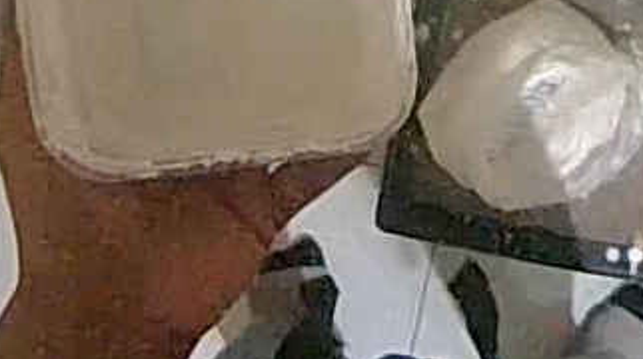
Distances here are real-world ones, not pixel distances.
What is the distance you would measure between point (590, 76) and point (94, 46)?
63.2cm

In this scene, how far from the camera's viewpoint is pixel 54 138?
351mm

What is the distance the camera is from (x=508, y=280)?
1.333 metres

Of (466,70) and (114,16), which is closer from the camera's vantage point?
(114,16)

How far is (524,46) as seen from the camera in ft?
3.089

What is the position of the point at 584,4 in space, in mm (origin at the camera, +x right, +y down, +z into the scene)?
(227, -151, 968)

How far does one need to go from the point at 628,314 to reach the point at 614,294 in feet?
0.099

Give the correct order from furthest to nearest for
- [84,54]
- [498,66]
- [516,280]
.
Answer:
[516,280] > [498,66] > [84,54]

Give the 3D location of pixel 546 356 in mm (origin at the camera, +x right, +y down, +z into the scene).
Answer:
(272, 214, 1343)

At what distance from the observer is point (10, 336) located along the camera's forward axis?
384 millimetres

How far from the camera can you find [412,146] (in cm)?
100.3

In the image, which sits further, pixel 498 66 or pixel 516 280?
pixel 516 280

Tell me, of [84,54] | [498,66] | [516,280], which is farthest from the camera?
[516,280]

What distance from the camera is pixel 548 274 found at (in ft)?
4.405

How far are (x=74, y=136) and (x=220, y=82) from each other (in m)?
0.057

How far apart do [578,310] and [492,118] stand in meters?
0.483

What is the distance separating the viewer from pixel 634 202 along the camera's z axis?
97.1 cm

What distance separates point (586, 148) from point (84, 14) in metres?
0.638

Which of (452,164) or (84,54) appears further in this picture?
(452,164)

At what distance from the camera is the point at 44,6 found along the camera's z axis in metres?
0.356

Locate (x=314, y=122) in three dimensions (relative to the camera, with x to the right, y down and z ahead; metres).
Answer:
(-0.002, -0.019, 0.389)

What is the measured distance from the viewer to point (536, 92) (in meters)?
0.951

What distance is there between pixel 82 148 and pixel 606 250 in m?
0.716
